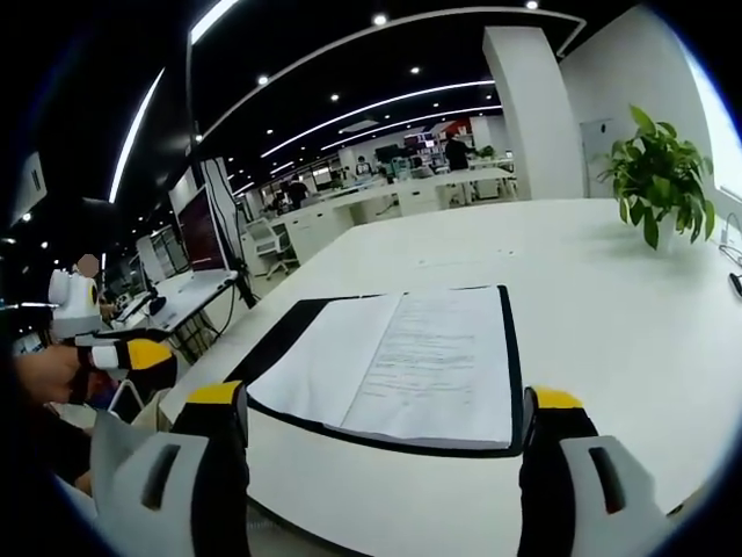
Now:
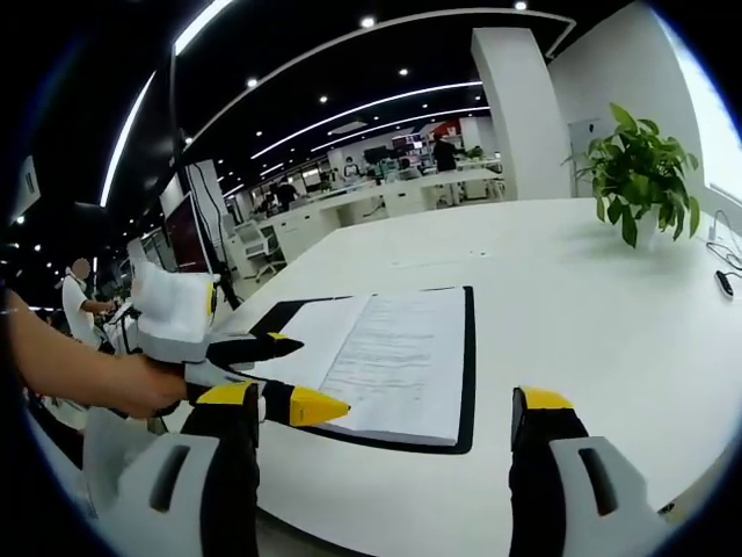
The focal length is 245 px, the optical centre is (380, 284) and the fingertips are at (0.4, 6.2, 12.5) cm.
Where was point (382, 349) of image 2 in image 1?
[421, 351]
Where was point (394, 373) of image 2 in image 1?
[438, 375]
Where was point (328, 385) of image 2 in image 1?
[367, 390]
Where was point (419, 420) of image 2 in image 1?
[472, 425]
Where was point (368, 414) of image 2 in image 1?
[416, 420]
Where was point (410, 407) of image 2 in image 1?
[461, 412]
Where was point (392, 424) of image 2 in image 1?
[445, 430]
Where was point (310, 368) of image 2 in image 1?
[344, 371]
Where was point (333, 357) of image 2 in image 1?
[369, 360]
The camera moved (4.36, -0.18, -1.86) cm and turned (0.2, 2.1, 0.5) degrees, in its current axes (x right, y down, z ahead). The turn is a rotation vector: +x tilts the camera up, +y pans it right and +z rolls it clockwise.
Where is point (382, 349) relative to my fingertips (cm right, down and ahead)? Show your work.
Same point in image 1: (421, 351)
Lens distortion: too large to triangulate
Estimated depth: about 34.4 cm
Right of the camera: about 0.2 cm
Down from the camera: about 9.4 cm
From the fingertips = (right, down, depth) - fingertips = (0.2, 9.4, 34.4) - (0.4, 6.2, 12.5) = (-0.2, 3.2, 21.9) cm
Would the fingertips close on that exact spot? no
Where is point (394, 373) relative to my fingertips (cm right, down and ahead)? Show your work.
Same point in image 1: (438, 375)
Lens distortion: too large to triangulate
Estimated depth: about 29.8 cm
Right of the camera: about 1.8 cm
Down from the camera: about 11.3 cm
From the fingertips = (right, down, depth) - fingertips = (1.8, 11.3, 29.8) - (0.4, 6.2, 12.5) = (1.4, 5.1, 17.3) cm
Would the fingertips close on that exact spot? no
